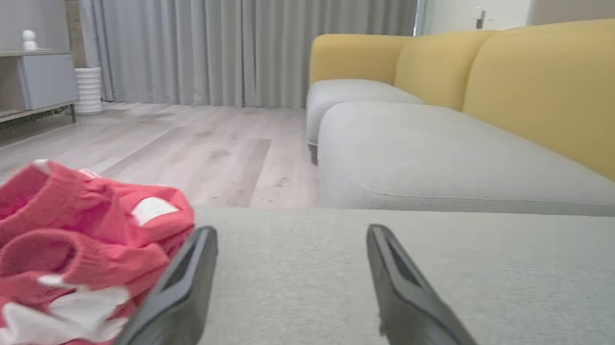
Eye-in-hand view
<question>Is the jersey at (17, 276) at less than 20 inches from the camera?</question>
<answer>Yes</answer>
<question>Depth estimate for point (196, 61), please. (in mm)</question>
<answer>It's 3661 millimeters away.</answer>
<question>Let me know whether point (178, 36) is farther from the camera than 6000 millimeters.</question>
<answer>No</answer>
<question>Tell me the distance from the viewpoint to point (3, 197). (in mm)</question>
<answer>About 250 millimeters from the camera.</answer>
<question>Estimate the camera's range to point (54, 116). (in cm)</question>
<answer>Roughly 287.0 centimeters.</answer>
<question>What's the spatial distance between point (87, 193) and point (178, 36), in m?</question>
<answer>That's roughly 3.764 meters.</answer>
